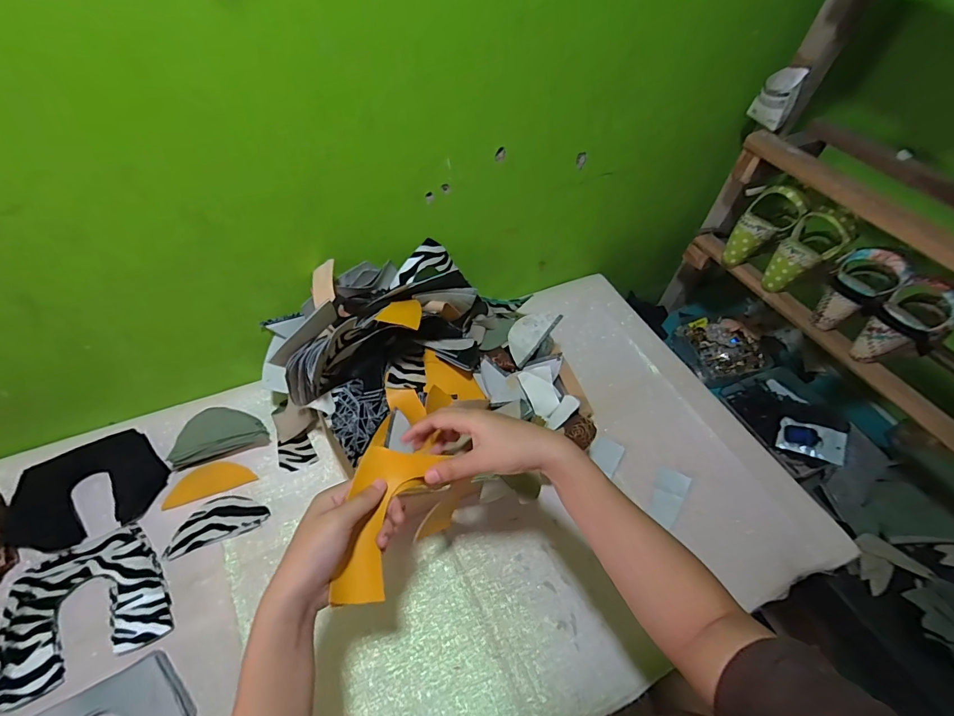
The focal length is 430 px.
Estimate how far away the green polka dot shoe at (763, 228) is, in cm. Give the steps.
Edges: (722, 264), (797, 189)
True size across the view ~ 18.8 cm
Apparent size = sqrt((797 - 722)**2 + (264 - 189)**2) = 106 px
Depth = focal length * true size / apparent size = 430 * 18.8 / 106 = 76.3 cm
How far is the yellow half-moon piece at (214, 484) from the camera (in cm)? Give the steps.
Edges: (161, 506), (257, 476)
True size across the view ~ 13.9 cm
Apparent size = sqrt((257 - 161)**2 + (506 - 476)**2) = 101 px
Depth = focal length * true size / apparent size = 430 * 13.9 / 101 = 59.2 cm
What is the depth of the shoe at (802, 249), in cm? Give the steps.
Edges: (761, 282), (853, 225)
True size across the view ~ 18.2 cm
Apparent size = sqrt((853 - 761)**2 + (282 - 225)**2) = 108 px
Depth = focal length * true size / apparent size = 430 * 18.2 / 108 = 72.5 cm
